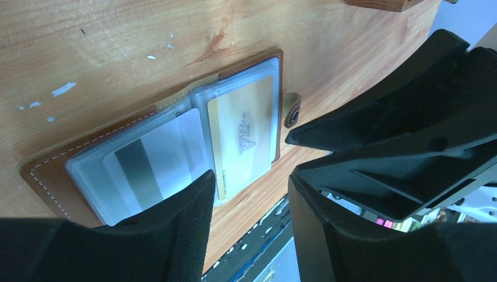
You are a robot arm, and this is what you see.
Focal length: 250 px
> To move the card holder at pixel column 50, row 179 away from the middle of the image, do I slide it left or right?
Left
> After the wrist spins the camera 180 degrees about its viewing axis, where does the card holder at pixel column 50, row 179 appear, left or right?
Right
